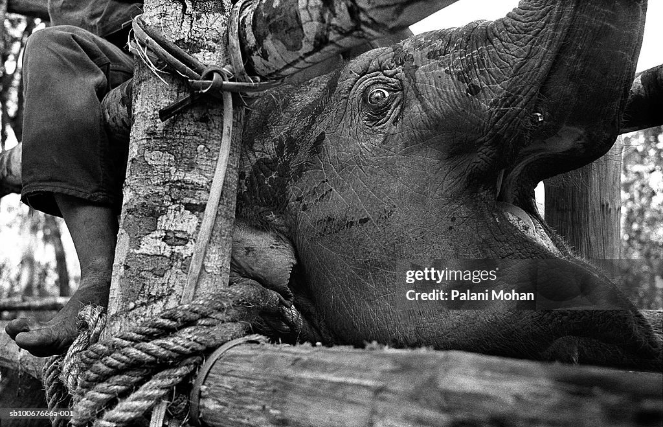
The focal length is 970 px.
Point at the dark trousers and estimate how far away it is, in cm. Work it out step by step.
Pixel: (72, 119)
Opposite edges: (59, 215), (70, 26)
Size in the image = √((70 - 59)² + (215 - 26)²) = 189 px
True size ≈ 38.0 cm
Distance = focal length × true size / size in the image = 970 × 38.0 / 189 = 195.0 cm
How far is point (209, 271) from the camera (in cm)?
161.5
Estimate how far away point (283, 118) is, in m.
1.883
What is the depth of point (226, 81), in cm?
160.2
